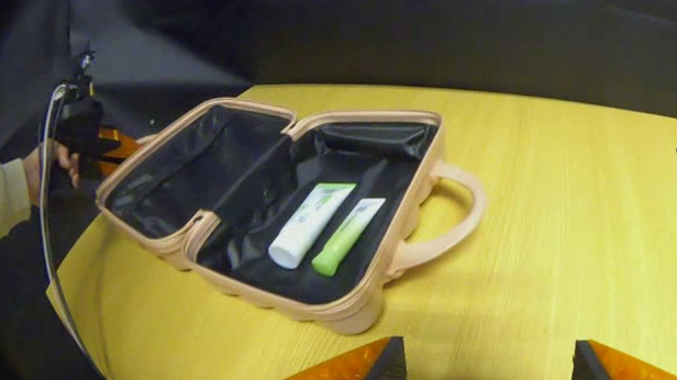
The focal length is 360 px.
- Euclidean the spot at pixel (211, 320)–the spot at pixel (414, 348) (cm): 24
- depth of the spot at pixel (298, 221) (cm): 43
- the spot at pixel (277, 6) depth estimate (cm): 63
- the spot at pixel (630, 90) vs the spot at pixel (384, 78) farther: spot at pixel (384, 78)
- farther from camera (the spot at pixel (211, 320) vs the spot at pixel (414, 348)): spot at pixel (211, 320)
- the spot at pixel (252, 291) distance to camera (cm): 34
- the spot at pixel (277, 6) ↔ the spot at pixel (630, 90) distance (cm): 71
